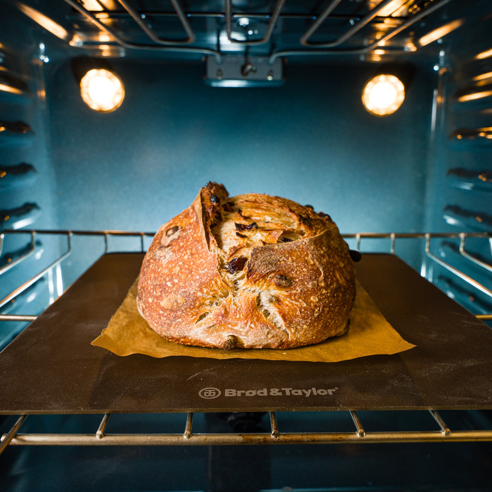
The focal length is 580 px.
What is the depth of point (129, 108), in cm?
79.4
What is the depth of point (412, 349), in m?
0.523
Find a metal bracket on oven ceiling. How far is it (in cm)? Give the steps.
Location: (243, 72)
Edge pixels: (205, 72), (283, 73)
Size in the image = sqrt((283 - 205)^2 + (73 - 72)^2) = 78 px
Actual size: about 10.3 cm
Distance = focal length * actual size / size in the image = 580 * 10.3 / 78 = 76.6 cm
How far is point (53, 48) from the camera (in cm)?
75.2
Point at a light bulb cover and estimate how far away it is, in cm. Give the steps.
Location: (102, 90)
Edge pixels: (85, 74), (119, 106)
Size in the image = sqrt((119 - 85)^2 + (106 - 74)^2) = 47 px
Actual size: about 6.3 cm
Distance = focal length * actual size / size in the image = 580 * 6.3 / 47 = 77.7 cm
